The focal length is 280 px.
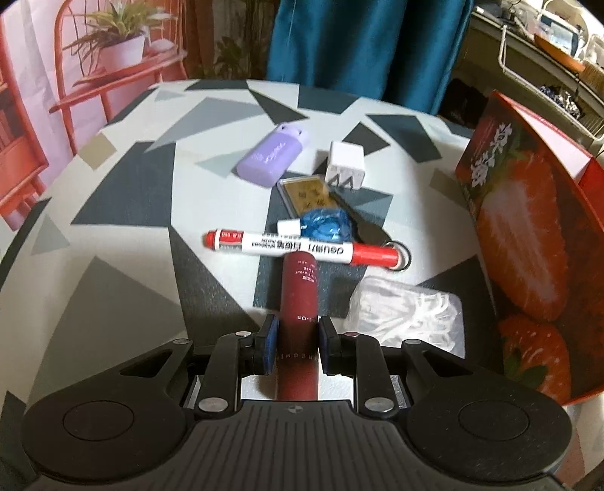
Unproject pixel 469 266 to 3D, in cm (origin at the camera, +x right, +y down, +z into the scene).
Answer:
(16.5, 1.0, 23.3)

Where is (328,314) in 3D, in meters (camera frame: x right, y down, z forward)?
(0.022, 0.040, 0.193)

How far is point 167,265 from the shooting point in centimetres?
19.9

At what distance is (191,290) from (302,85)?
420 millimetres

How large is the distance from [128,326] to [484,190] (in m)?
0.351

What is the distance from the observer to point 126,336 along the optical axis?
0.163 metres

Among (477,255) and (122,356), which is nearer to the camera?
(122,356)

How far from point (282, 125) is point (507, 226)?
0.255 m

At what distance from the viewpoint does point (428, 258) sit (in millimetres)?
233

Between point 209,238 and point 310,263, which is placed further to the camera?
point 209,238

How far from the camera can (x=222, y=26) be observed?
0.711 metres

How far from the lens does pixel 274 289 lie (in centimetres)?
19.9

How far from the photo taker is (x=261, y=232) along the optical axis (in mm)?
228

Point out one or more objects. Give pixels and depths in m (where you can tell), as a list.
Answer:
- dark red tube (298,302): 0.153 m
- tabletop (125,241): 0.206 m
- marker (302,247)

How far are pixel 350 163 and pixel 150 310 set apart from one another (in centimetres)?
21.5

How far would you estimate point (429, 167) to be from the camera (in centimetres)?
32.1

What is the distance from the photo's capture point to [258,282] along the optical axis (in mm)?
201
